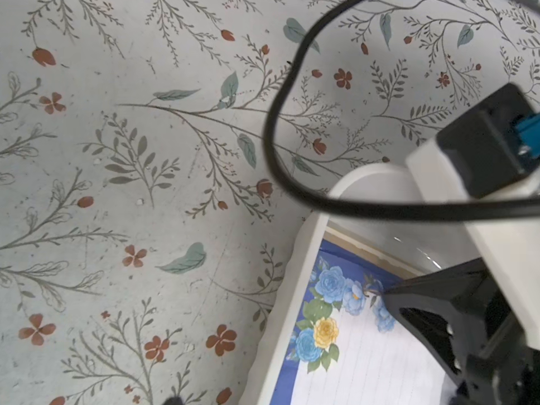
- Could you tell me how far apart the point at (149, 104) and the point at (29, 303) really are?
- 120 millimeters or so.
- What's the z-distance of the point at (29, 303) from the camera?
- I'd estimate 204 millimeters.
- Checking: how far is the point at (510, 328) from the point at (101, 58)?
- Around 254 millimeters, point to point.
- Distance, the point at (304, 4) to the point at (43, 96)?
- About 190 millimeters apart.
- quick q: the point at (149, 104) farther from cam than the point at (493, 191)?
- Yes.
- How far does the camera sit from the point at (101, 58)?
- 238 millimeters.
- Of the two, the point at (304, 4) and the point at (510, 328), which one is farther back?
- The point at (304, 4) is further.
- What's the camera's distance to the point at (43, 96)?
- Its depth is about 224 millimeters.
